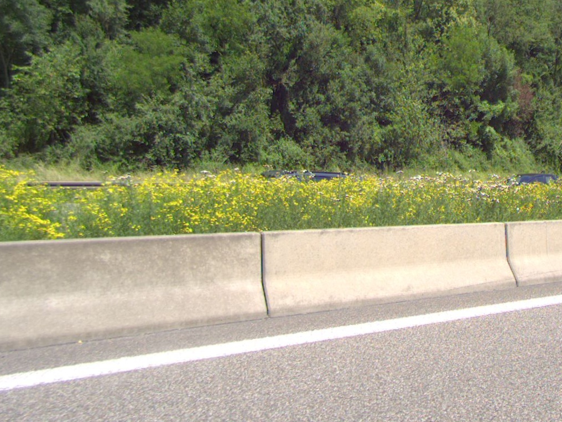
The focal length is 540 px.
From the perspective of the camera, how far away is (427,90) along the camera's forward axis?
44.7 m

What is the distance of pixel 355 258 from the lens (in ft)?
20.4

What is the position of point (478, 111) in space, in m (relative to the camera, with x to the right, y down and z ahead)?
(17.14, -8.29, 45.10)

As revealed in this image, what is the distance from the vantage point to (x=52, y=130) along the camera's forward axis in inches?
1253

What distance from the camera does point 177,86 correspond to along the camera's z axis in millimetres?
35295

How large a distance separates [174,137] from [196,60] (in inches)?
174

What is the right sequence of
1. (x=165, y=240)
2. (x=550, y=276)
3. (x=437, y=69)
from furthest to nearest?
(x=437, y=69), (x=550, y=276), (x=165, y=240)

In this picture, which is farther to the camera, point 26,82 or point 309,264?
point 26,82

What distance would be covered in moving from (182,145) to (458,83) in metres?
26.1

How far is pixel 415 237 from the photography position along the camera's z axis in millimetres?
6582

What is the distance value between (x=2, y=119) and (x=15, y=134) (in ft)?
4.00

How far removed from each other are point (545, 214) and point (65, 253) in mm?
6428

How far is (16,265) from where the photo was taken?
4.96 meters

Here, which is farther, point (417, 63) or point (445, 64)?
point (445, 64)

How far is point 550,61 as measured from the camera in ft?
201

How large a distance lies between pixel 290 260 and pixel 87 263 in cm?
195

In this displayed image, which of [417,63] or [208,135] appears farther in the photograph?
[417,63]

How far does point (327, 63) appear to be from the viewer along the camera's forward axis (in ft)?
119

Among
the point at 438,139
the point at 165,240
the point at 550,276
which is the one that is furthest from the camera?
the point at 438,139

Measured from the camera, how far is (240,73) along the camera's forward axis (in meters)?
37.8

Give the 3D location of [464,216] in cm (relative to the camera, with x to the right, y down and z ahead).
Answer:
(259, 9, 743)

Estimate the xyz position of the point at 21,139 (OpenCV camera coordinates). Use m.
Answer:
(-14.15, -3.87, 32.30)

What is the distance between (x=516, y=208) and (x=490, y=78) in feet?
135
